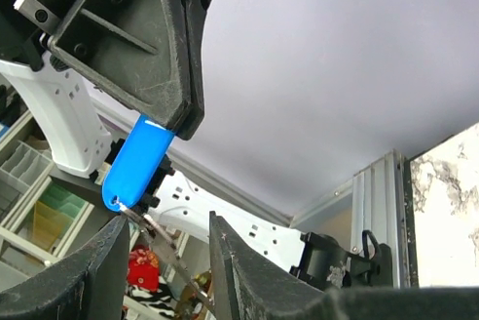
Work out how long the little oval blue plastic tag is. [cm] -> 3.7 centimeters
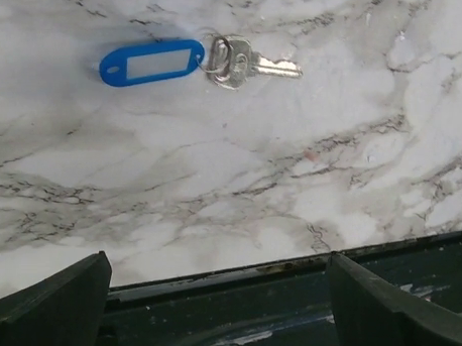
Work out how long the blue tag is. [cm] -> 4.9 centimeters
